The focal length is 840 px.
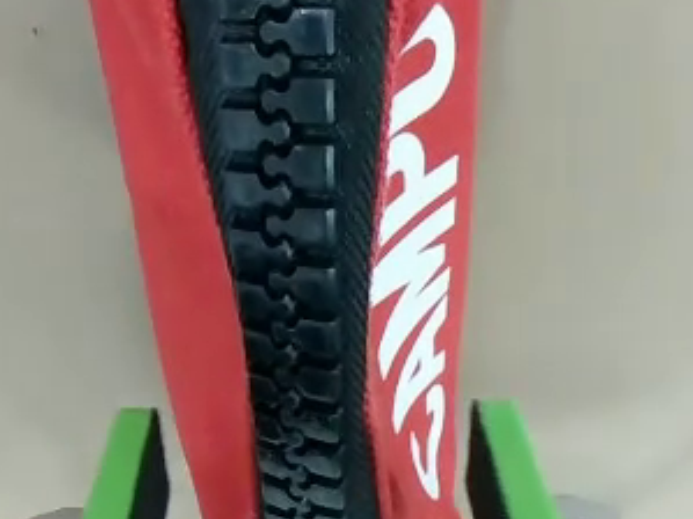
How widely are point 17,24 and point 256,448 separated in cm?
12.2

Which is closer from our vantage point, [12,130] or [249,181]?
[249,181]

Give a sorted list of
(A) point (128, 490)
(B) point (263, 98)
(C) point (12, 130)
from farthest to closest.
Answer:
(C) point (12, 130), (A) point (128, 490), (B) point (263, 98)

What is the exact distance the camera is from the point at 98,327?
0.236m

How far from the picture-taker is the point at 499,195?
224 millimetres

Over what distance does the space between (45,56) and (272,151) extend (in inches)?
4.61

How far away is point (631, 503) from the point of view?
302 millimetres

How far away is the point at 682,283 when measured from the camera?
0.246 m

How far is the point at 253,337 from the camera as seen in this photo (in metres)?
0.116

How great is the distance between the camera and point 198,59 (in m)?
0.099

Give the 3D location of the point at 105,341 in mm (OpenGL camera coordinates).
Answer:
(-70, -25, -239)

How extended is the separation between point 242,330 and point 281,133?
3.2 centimetres

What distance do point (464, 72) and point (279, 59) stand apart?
3.46 inches

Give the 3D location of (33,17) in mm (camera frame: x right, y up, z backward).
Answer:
(-75, 57, -186)

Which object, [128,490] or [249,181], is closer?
[249,181]

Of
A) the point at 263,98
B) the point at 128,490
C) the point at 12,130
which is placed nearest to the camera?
the point at 263,98

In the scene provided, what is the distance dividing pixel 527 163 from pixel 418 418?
7.3cm

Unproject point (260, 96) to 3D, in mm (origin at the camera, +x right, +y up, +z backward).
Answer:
(-10, 19, -97)

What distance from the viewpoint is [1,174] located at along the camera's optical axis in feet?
0.680

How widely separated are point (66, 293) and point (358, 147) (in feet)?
0.500

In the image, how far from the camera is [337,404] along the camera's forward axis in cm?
12.1

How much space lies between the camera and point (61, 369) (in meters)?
0.243
